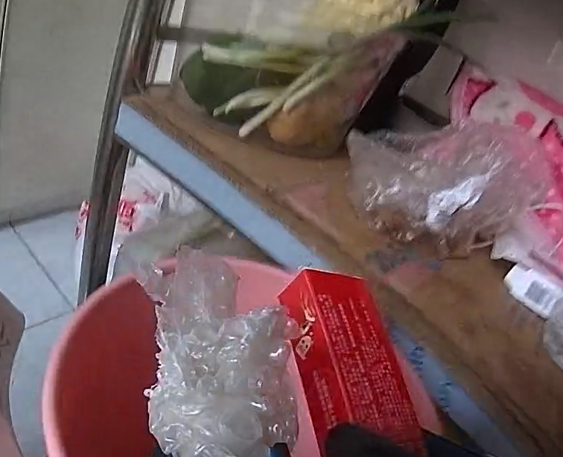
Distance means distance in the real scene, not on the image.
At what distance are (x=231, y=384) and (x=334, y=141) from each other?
36.5 centimetres

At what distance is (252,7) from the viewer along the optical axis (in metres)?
0.371

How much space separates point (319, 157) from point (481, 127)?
16.6 centimetres

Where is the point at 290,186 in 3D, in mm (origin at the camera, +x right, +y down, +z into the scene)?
(8, -35, 376)

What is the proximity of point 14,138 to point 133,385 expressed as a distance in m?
0.785

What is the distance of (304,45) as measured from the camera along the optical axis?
1.229 feet

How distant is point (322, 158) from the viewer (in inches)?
17.61

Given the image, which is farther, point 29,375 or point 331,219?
point 29,375

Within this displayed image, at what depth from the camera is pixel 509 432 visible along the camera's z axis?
0.818ft

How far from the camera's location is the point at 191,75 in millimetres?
408

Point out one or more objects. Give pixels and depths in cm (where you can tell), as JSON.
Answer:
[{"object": "pink bin", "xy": [91, 391], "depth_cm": 21.7}, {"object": "red box", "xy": [348, 361], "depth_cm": 19.2}, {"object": "crumpled clear bubble wrap", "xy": [214, 391]}]

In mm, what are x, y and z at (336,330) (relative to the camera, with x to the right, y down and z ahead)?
(25, 45, 202)

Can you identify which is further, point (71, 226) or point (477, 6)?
point (71, 226)

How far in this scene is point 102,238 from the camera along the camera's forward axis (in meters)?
0.547

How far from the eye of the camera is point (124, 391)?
26.0cm

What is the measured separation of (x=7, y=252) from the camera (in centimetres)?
89.9

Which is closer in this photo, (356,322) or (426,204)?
(356,322)

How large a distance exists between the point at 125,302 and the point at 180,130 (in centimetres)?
20.4
